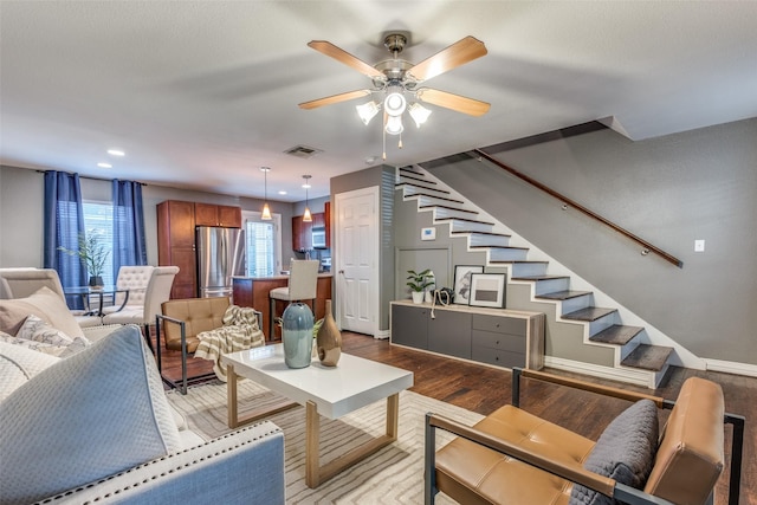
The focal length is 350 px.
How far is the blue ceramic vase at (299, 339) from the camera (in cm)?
205.5
